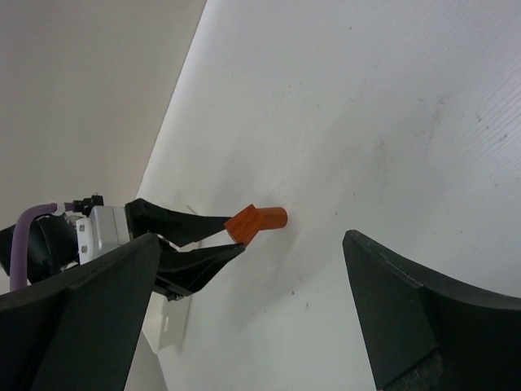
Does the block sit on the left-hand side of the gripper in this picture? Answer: yes
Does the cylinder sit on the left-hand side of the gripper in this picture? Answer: no
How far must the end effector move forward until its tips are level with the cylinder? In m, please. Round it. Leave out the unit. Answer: 0.16
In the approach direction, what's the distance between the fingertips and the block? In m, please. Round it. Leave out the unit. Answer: 0.14
